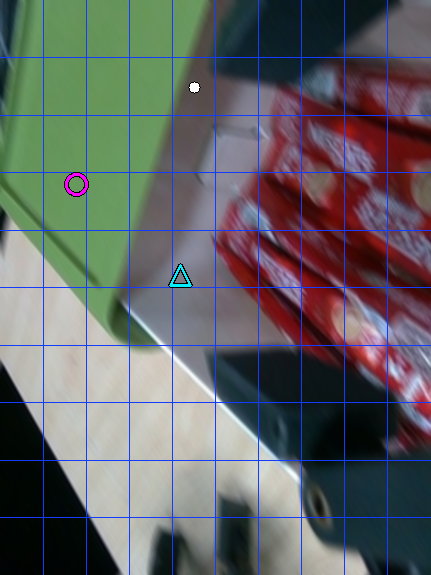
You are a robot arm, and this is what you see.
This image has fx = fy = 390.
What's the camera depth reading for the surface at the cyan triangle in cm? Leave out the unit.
20.1
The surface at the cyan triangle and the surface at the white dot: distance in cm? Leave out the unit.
9.0
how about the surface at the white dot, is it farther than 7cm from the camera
Yes
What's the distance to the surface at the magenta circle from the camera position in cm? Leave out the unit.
16.8
